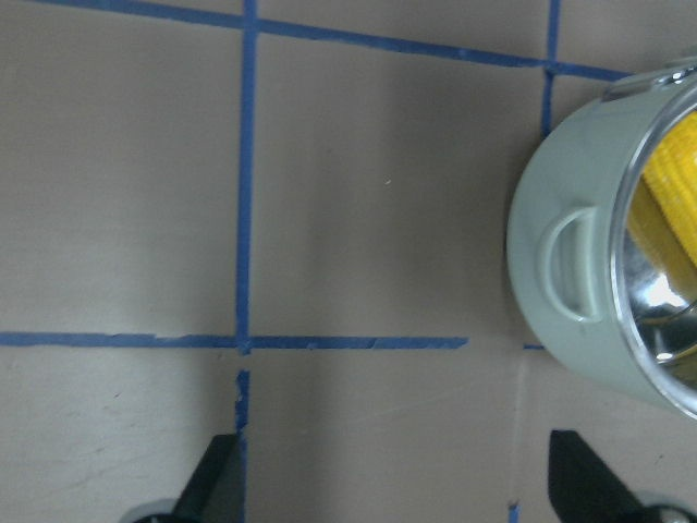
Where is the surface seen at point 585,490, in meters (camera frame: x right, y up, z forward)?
(0.057, -0.055, 0.122)

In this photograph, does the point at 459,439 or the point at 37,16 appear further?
the point at 459,439

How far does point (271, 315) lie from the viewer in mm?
386

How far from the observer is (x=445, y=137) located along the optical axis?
1.288 ft

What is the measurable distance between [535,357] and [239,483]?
0.347 meters

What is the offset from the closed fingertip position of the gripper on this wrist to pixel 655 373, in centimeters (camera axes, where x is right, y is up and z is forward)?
(17.8, -1.2, 15.7)

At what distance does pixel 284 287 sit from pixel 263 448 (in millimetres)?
131

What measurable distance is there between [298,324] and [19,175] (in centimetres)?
21.8

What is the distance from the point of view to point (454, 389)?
1.393ft

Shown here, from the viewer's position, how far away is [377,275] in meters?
0.397

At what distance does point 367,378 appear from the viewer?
1.339ft

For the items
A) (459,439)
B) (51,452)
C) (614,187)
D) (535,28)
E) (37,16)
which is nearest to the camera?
(614,187)

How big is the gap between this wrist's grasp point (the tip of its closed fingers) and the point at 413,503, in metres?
0.313

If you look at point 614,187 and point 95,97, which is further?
point 95,97

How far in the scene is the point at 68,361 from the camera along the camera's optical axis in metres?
0.362

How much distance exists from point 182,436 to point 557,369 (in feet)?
1.036

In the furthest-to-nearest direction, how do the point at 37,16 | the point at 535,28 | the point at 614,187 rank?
the point at 535,28 > the point at 37,16 > the point at 614,187

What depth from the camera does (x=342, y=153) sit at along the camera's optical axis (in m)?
0.379

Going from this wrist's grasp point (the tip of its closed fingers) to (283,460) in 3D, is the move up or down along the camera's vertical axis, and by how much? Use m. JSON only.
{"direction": "down", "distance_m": 0.100}

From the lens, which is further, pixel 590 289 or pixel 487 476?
pixel 487 476

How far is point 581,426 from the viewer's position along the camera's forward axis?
17.86 inches

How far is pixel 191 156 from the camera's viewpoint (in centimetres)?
35.9

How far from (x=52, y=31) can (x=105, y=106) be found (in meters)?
0.056

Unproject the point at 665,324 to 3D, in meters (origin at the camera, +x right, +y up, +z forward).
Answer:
(0.249, -0.048, 0.399)

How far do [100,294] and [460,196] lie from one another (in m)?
0.279

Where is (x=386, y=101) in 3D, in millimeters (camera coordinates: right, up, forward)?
(26, 122, 380)

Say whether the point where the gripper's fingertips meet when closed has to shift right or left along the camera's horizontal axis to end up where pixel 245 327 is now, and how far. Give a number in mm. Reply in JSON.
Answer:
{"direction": "left", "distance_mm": 93}
